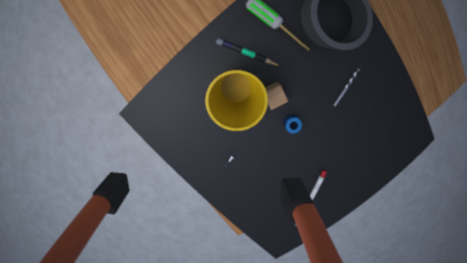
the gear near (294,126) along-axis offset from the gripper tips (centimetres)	24
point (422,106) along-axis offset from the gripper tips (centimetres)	24
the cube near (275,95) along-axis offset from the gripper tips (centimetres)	22
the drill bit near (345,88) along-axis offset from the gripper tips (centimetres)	24
